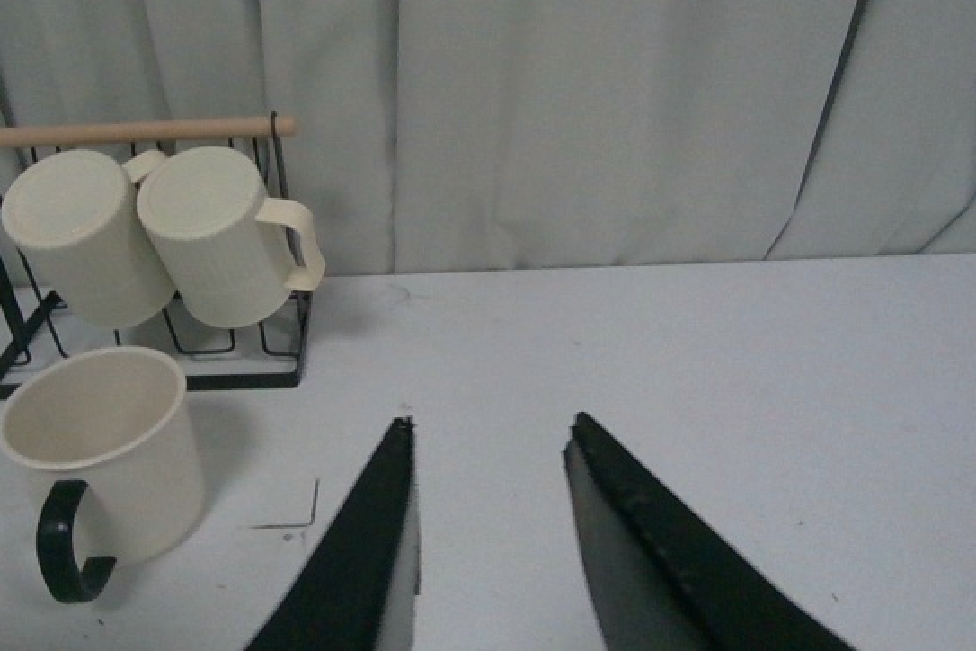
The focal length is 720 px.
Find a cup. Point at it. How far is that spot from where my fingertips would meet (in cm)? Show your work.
Where the fingertips would meet: pixel (457, 430), depth ~ 10.0 cm
Cup: pixel (99, 430), depth ~ 42.3 cm
Forward = object depth - fingertip depth = 42.3 - 10.0 = 32.3 cm
Right of the fingertips ~ -18.7 cm
Down from the fingertips ~ 7.3 cm
Straight-line distance = sqrt(forward**2 + right**2 + down**2) = sqrt(32.3**2 + (-18.7)**2 + 7.3**2) = 38.0 cm
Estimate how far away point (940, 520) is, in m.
0.40
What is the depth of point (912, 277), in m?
0.62
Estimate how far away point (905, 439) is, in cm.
45.4
